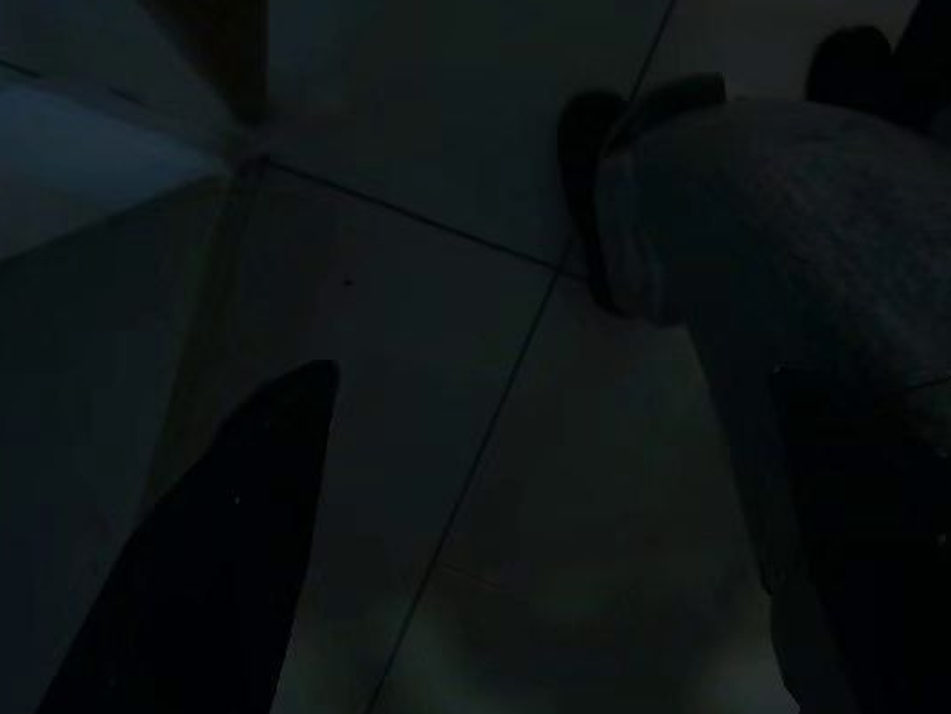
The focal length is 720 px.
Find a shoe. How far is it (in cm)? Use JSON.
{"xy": [590, 117], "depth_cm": 57.2}
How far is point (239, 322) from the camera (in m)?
0.603
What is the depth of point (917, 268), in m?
0.129
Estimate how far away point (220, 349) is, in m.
0.607
